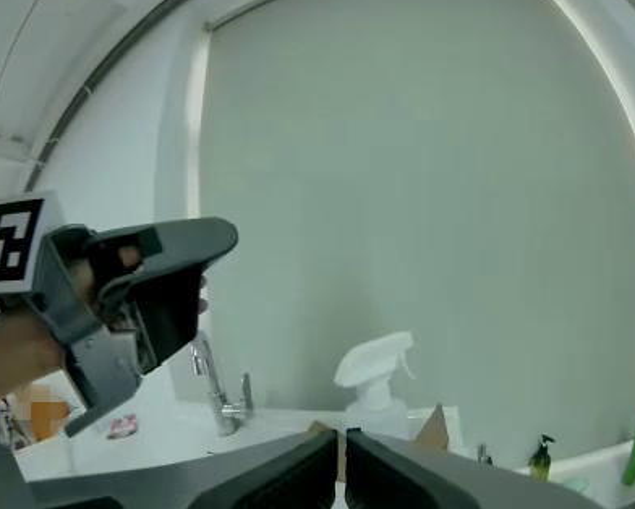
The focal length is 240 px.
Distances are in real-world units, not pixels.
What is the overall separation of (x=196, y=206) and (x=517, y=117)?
43.48 inches

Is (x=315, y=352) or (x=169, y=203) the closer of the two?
(x=315, y=352)

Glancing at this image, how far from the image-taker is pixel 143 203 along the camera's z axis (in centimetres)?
75.8

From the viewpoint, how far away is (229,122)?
0.91 metres

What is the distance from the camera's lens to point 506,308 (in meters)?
0.52

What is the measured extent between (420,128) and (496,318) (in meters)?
0.57

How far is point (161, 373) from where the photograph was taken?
662 mm

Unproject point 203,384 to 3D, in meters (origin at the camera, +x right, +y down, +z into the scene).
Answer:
(-0.407, 0.432, 0.735)

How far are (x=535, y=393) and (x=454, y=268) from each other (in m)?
0.44

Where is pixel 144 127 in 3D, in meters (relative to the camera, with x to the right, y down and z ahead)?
(-0.658, -0.506, 0.827)

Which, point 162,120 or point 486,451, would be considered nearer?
point 486,451

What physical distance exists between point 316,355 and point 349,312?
6.62 inches

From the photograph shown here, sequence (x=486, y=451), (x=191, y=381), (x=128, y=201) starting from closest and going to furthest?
(x=486, y=451) → (x=191, y=381) → (x=128, y=201)

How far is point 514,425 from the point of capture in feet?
1.48

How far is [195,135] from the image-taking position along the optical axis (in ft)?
3.11

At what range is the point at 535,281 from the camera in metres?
0.50

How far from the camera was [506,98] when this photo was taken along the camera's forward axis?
0.58 metres
